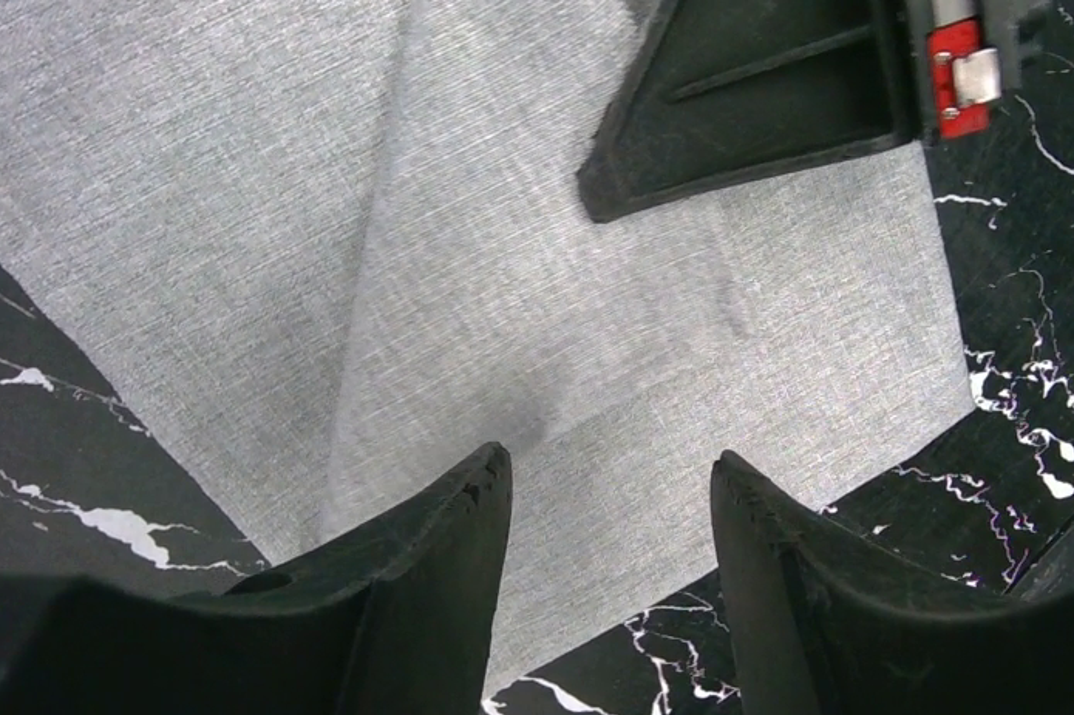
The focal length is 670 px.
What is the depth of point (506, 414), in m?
0.217
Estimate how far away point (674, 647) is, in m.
0.283
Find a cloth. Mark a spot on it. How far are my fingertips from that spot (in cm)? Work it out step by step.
Where the fingertips would meet: at (607, 456), depth ≈ 14.9 cm
Cloth: at (277, 207), depth ≈ 17.7 cm
Forward = object depth - fingertip depth = 17.7 - 14.9 = 2.8 cm
Right of the fingertips ≈ -8.9 cm
Down from the fingertips ≈ -6.3 cm
Total distance = √(forward² + right² + down²) = √(2.8² + (-8.9)² + (-6.3)²) = 11.3 cm
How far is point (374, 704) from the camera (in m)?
0.066
